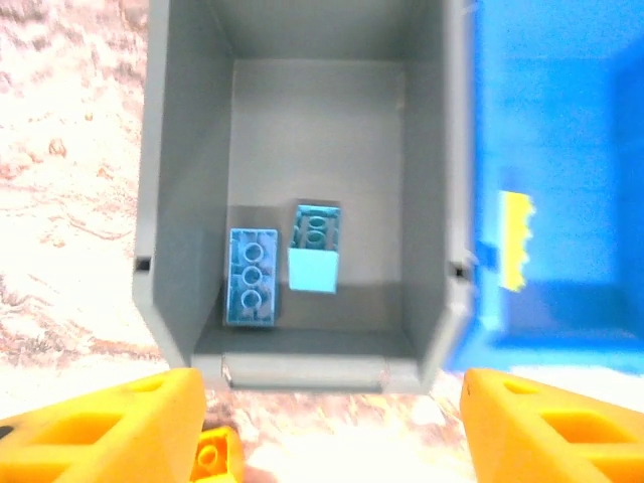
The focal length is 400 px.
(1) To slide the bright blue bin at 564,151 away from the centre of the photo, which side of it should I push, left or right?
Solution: left
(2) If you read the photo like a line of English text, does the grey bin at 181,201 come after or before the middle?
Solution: before
